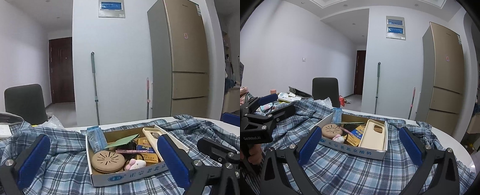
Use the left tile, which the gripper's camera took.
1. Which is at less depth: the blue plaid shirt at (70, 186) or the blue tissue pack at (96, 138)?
In the comparison between the blue plaid shirt at (70, 186) and the blue tissue pack at (96, 138), the closer to the camera is the blue plaid shirt.
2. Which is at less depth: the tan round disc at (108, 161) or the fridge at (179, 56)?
In the comparison between the tan round disc at (108, 161) and the fridge at (179, 56), the closer to the camera is the tan round disc.
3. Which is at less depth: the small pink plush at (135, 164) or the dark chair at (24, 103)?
In the comparison between the small pink plush at (135, 164) and the dark chair at (24, 103), the closer to the camera is the small pink plush.
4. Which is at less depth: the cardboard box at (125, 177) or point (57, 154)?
In the comparison between the cardboard box at (125, 177) and point (57, 154), the closer to the camera is the cardboard box at (125, 177).
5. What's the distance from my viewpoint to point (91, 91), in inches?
Looking through the camera, point (91, 91) is about 57 in away.
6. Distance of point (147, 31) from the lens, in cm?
In camera coordinates, point (147, 31) has a depth of 143 cm.
